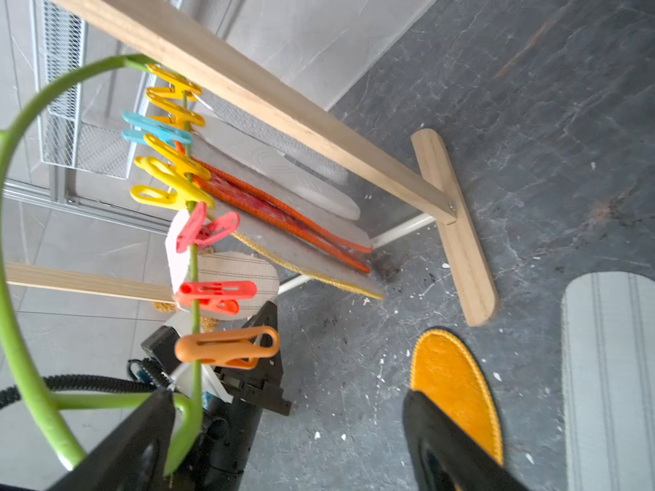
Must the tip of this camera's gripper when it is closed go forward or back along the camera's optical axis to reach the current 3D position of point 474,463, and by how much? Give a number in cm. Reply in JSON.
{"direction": "back", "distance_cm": 2.7}

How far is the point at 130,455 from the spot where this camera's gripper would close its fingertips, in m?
0.049

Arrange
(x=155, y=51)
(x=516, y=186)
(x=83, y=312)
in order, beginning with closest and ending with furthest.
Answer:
(x=155, y=51), (x=516, y=186), (x=83, y=312)

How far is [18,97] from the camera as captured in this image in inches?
16.96

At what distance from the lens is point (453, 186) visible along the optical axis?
12.73 inches

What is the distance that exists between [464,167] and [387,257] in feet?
0.431

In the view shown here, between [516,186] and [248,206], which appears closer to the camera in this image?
[248,206]

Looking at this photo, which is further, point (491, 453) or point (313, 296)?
point (313, 296)

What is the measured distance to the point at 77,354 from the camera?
0.602 metres

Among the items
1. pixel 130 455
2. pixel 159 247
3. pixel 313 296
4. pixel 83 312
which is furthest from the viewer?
pixel 159 247

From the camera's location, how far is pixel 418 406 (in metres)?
0.089

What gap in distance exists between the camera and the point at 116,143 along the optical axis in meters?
0.493

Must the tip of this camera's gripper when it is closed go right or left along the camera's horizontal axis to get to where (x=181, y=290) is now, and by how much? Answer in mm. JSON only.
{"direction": "left", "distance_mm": 80}

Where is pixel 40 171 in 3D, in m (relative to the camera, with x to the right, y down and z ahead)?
(-0.702, -0.170, 0.586)

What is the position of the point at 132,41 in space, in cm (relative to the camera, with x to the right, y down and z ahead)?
(-9.0, -8.8, 11.6)

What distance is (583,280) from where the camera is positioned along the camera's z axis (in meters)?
0.247

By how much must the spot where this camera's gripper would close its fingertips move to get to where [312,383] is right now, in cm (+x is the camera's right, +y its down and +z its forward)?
(-1.5, 15.1, 33.7)

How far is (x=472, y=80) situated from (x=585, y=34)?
9.1 centimetres

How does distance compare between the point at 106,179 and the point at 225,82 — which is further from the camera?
the point at 106,179

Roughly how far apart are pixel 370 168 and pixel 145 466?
0.204 meters

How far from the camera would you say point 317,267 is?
0.286 m

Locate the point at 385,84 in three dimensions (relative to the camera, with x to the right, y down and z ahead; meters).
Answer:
(0.086, -0.232, 0.442)

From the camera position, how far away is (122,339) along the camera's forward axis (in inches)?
26.59

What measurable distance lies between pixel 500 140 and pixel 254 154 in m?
0.259

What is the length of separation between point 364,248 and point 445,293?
102 mm

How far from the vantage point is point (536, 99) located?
0.295 metres

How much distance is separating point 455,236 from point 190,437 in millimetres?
288
